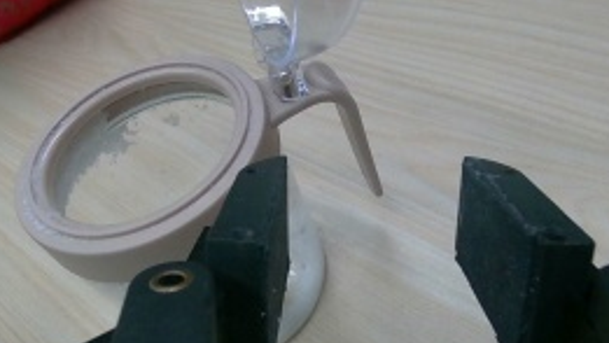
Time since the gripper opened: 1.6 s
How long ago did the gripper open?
The gripper opened 1.6 seconds ago.
If I drew a straight line from the jar at (145, 171) to pixel (92, 61), how long would it be (metres)? Number only.
0.23
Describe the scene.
Two dark green gripper jaws are open above a pale wood-grain surface. Behind the left jaw is a container with a thick pinkish-beige rim, a curved handle and a raised clear lid. Something red shows in the top left corner.
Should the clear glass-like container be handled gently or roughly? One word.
Gently
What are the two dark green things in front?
Gripper jaws
